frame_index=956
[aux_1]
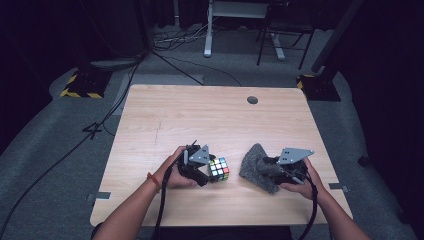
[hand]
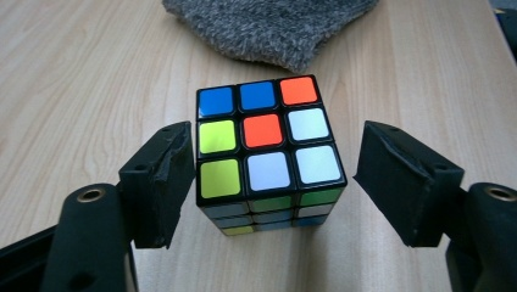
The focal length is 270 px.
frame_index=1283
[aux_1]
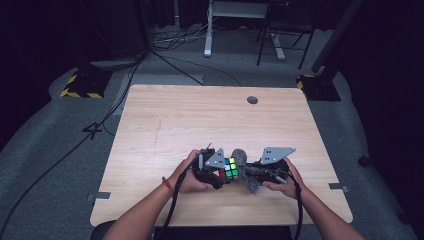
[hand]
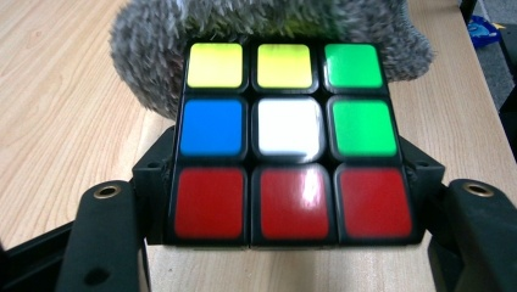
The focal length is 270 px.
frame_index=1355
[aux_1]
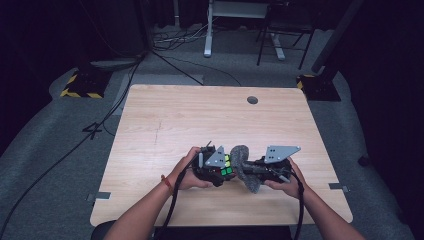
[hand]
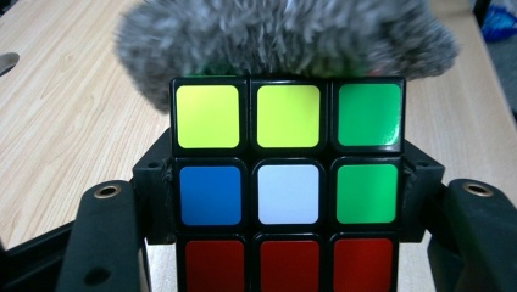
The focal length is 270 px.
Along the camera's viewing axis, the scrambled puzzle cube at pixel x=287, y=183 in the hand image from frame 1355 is 75 mm out.
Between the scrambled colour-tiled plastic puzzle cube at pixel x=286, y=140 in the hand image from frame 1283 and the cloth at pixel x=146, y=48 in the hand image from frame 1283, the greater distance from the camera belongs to the cloth.
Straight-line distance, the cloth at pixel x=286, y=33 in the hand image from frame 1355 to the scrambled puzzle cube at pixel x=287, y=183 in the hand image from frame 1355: 40 mm.
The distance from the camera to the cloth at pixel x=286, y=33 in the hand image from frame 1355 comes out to 67 mm.
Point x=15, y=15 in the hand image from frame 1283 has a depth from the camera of 305 mm.
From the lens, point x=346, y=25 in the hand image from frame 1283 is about 85 mm away.
